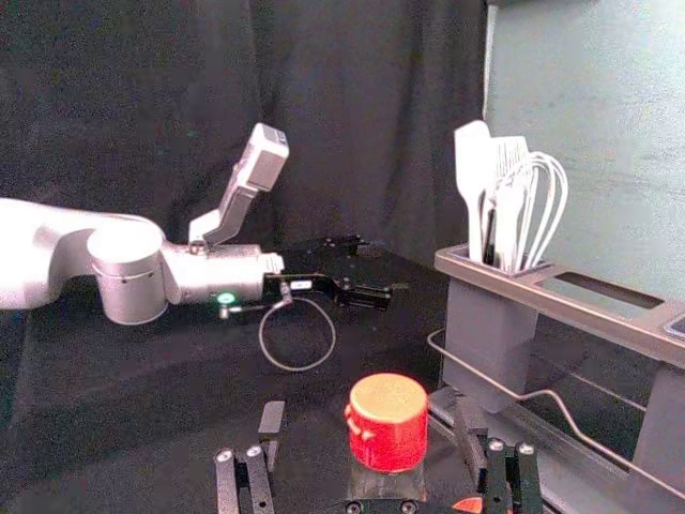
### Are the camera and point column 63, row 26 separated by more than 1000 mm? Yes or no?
no

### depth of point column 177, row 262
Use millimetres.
376 mm

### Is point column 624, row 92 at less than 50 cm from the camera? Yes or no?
no

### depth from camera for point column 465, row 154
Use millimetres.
350 mm

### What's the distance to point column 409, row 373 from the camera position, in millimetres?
466 mm

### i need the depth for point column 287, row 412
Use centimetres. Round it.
40 cm

